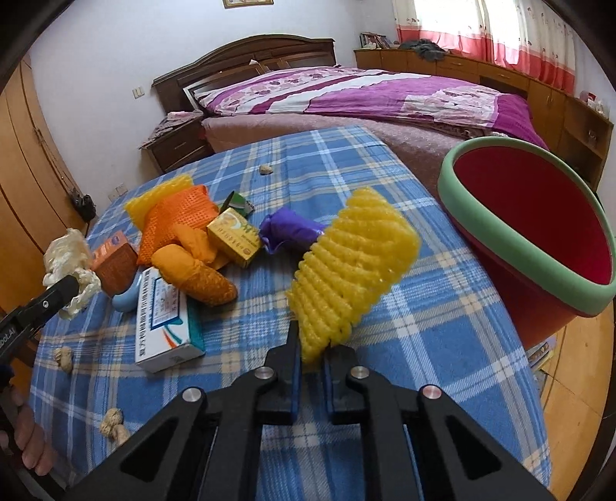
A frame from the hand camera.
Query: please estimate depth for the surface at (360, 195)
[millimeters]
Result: 108 millimeters
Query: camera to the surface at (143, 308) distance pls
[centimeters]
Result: 14.2 centimeters
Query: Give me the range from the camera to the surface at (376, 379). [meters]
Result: 0.073 meters
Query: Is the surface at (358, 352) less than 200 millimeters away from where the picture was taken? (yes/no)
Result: yes
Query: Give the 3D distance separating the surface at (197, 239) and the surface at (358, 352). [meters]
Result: 0.132 meters
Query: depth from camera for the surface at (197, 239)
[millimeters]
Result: 158 millimeters
